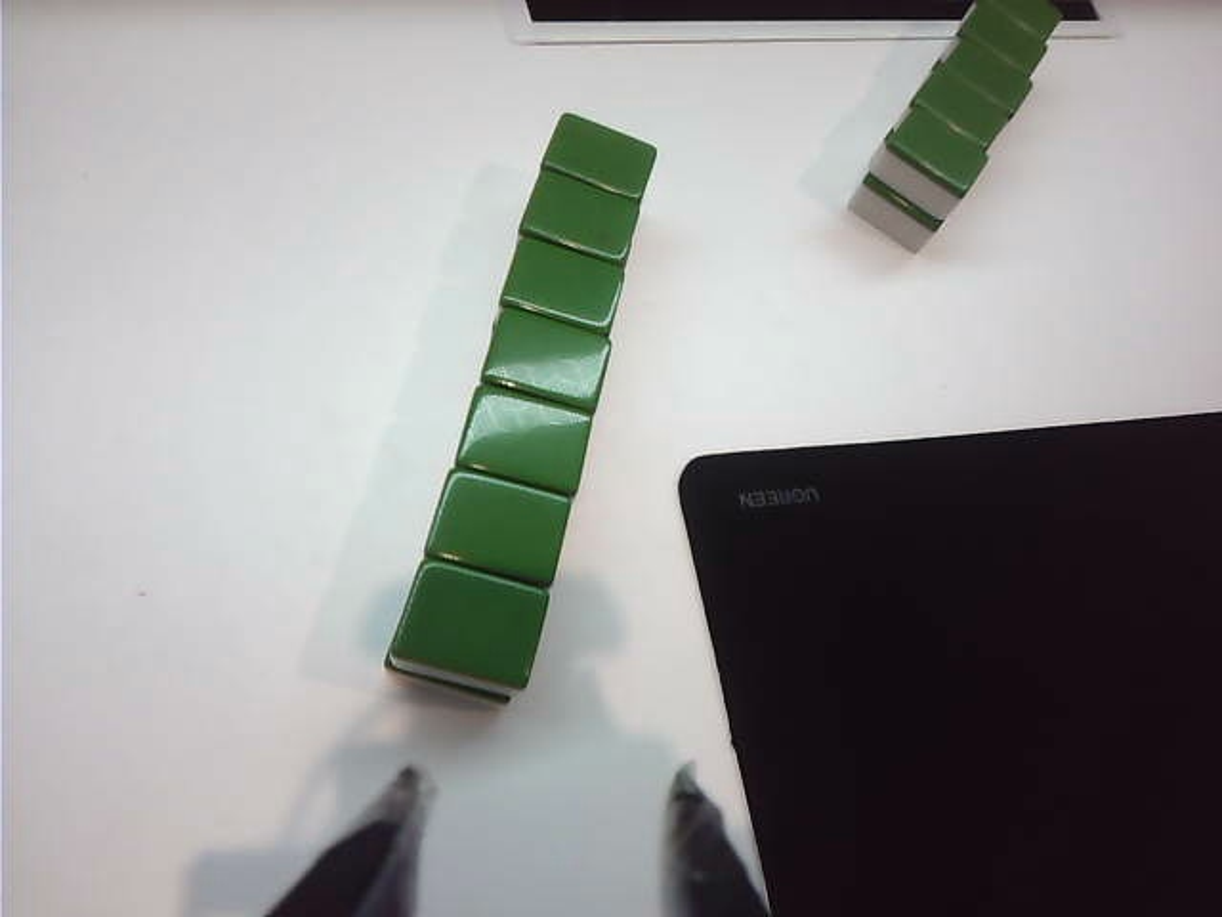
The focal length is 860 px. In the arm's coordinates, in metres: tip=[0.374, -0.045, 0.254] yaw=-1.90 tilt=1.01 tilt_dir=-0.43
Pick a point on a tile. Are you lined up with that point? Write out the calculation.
Tile: pixel (499, 526)
Where the gripper would land, going straight down: (480, 891)
Error right in the image ≈ -0.007 m, after correcting for the viewing angle (in raw pixels, the point is right of the landing spot)
Error up in the image ≈ 0.107 m
Image right, in the arm's axes = (cos(yaw), sin(yaw)) = (cos(-1.90), sin(-1.90)) = (-0.323, -0.946)
Image up, in the arm's axes = (-sin(yaw), cos(yaw)) = (0.946, -0.323)
Move = error right × image right + error up × image up = -0.007 × (-0.323, -0.946) + 0.107 × (0.946, -0.323) = (0.103, -0.028) m
Target = tip + move = (0.374, -0.045) + (0.103, -0.028) = (0.477, -0.073) m
Distance to move = √(0.103² + (-0.028)²) = 0.107 m
Lined up (within 0.02 m)? 0.107 ≥ 0.02, so no
